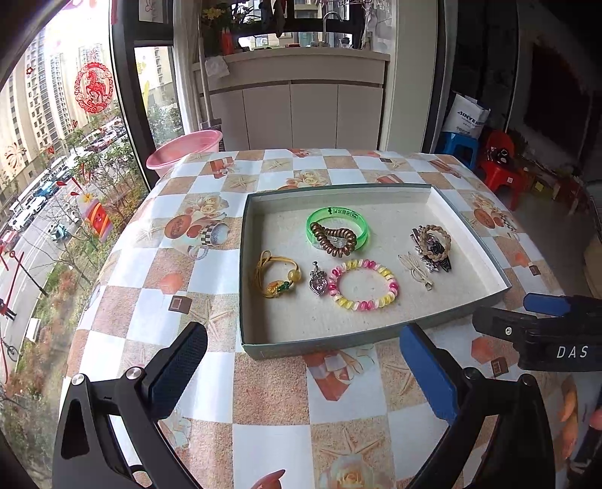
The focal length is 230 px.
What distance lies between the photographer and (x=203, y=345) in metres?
0.100

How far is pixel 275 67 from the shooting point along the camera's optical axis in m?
1.005

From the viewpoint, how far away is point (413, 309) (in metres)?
0.215

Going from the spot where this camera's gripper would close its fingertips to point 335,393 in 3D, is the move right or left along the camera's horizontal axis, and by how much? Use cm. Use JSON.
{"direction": "right", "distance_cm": 2.6}

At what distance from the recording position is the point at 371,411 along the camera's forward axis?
0.505 feet

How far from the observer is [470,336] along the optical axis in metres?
0.190

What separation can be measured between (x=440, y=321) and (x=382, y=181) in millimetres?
285

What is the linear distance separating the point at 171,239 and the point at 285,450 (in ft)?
0.938

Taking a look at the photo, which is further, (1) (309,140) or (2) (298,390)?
(1) (309,140)

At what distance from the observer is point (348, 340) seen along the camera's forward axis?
177 mm

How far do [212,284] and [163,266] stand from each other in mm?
76

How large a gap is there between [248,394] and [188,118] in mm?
1567

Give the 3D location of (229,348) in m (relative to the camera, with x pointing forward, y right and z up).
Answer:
(0.195, -0.068, -0.084)

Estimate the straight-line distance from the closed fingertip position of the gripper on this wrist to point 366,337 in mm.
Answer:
79

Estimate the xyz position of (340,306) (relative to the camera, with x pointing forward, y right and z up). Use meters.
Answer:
(0.221, 0.036, -0.048)

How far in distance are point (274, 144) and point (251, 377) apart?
1.515 metres

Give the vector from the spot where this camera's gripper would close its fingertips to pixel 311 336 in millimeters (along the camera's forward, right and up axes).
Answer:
(72, 7, -37)

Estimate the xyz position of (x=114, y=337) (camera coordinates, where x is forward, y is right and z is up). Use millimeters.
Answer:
(180, -206, -88)

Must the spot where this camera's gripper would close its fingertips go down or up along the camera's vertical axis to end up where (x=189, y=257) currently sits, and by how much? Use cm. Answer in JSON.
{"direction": "up", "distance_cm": 3.4}

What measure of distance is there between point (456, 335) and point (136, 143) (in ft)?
4.394

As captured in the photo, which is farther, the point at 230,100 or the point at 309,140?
the point at 309,140

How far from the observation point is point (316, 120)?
129.2 centimetres

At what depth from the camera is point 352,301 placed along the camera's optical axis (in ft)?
0.713

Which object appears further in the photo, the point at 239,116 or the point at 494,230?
the point at 239,116

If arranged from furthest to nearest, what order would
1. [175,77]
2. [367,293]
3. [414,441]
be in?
[175,77] → [367,293] → [414,441]

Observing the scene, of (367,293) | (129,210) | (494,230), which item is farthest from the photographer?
(129,210)

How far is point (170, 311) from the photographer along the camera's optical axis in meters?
0.213
